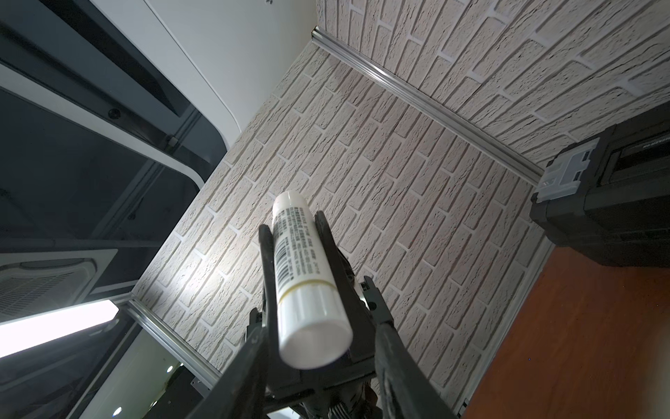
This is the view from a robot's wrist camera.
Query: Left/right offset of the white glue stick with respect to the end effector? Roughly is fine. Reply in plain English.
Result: Should be 4 mm left.
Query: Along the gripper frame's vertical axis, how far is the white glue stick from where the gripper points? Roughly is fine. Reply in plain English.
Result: 21 mm up.
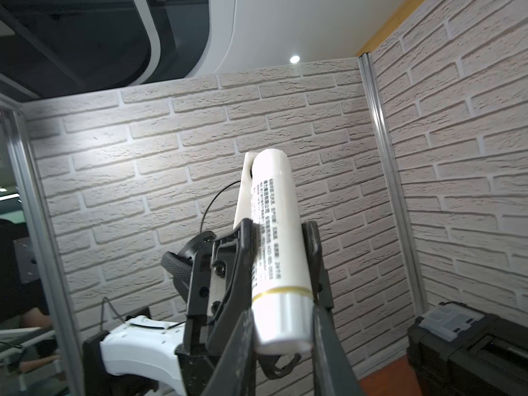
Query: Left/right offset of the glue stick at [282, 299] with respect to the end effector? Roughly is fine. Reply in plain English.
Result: Should be 2 mm left.
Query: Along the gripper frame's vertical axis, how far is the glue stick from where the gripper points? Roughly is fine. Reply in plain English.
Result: 19 mm up.
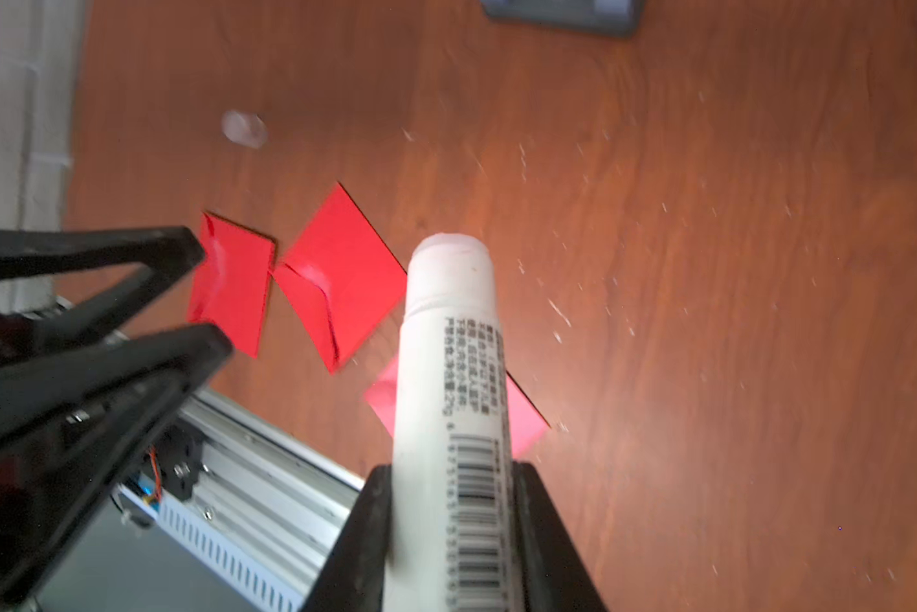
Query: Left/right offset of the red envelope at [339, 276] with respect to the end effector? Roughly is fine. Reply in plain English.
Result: Should be 102 mm left.
